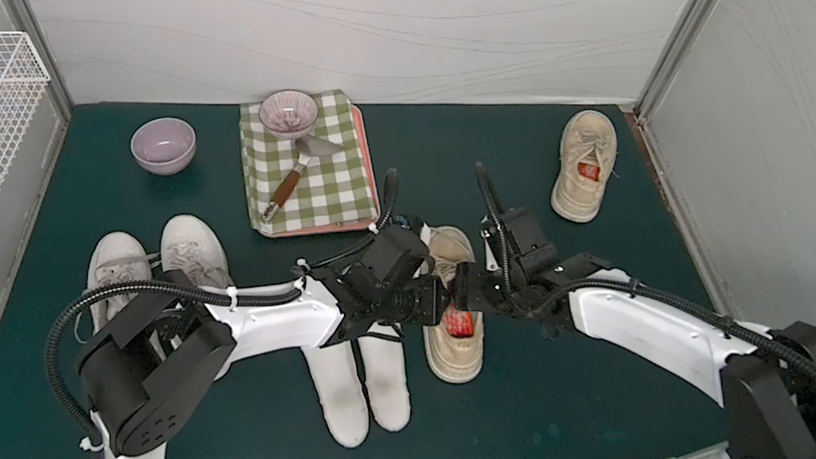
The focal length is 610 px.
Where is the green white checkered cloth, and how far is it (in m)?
(333, 190), 1.103 m
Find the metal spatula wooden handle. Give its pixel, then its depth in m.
(308, 145), 1.183 m
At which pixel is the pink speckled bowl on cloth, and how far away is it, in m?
(284, 112), 1.192 m
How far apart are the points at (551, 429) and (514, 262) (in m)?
0.290
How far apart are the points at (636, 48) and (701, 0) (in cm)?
14.1
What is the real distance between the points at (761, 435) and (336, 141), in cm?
83.4
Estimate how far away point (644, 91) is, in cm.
123.2
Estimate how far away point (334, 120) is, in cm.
121.4
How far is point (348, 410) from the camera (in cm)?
85.2
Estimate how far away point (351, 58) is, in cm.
116.7
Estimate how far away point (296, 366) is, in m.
0.891
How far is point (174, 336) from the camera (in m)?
0.540
